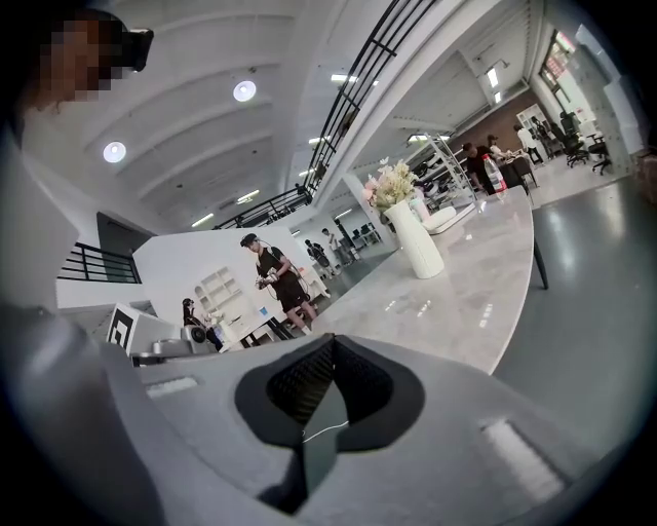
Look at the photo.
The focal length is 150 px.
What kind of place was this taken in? It is a large indoor workspace with a high white ceiling, a railed upper level and a grey floor.
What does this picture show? A fisheye view past a gripper shows a white vase of flowers on a pale table in a large, bright workspace with several people in the background.
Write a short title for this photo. Gripper near a flower vase
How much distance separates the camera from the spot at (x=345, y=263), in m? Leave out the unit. 6.11
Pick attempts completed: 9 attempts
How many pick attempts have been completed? 9 attempts
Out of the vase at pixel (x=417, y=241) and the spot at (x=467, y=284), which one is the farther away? vase at pixel (x=417, y=241)
